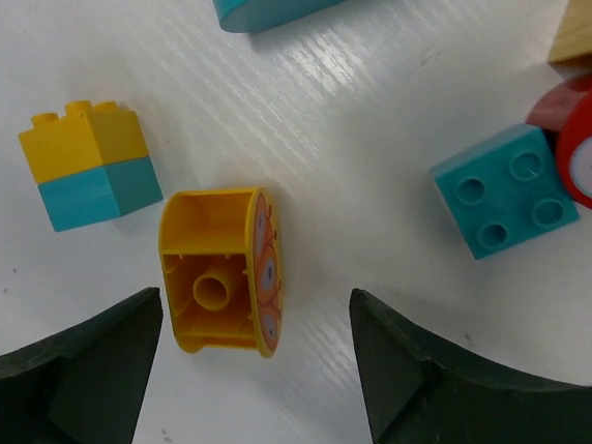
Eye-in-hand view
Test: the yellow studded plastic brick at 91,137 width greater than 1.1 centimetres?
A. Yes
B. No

A. Yes

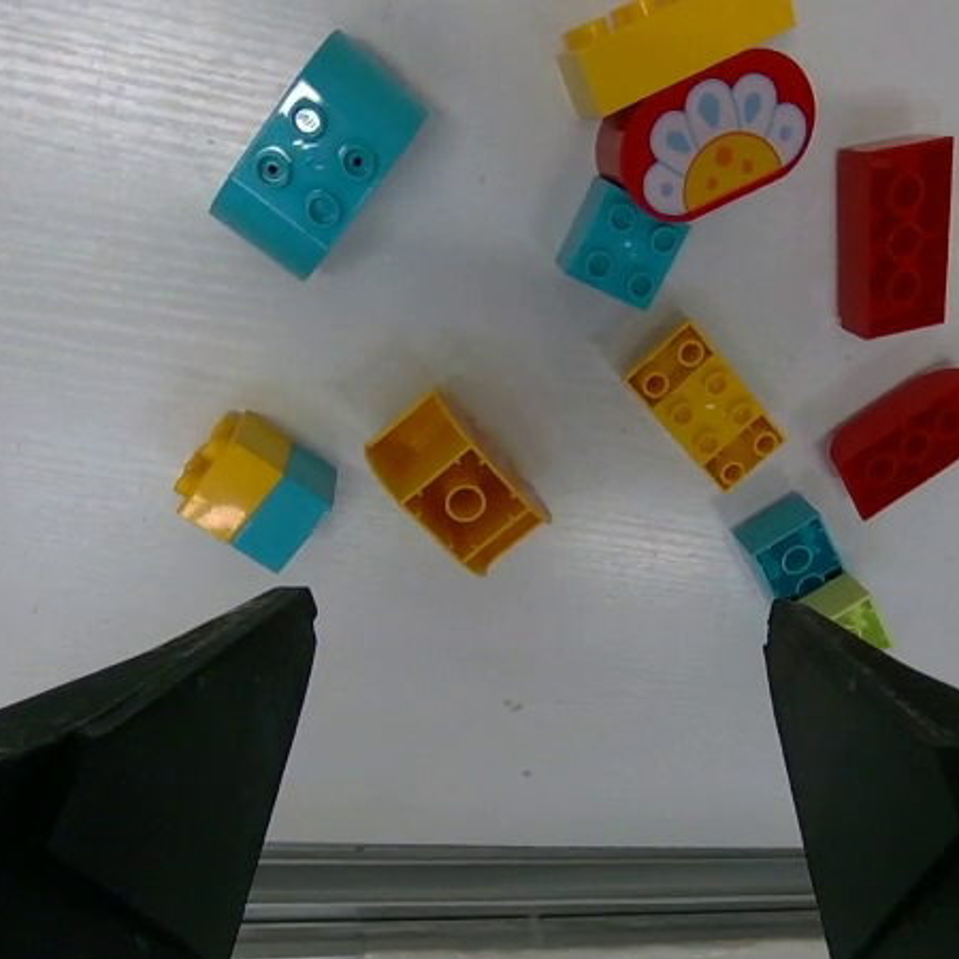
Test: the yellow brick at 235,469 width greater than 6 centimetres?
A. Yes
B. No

B. No

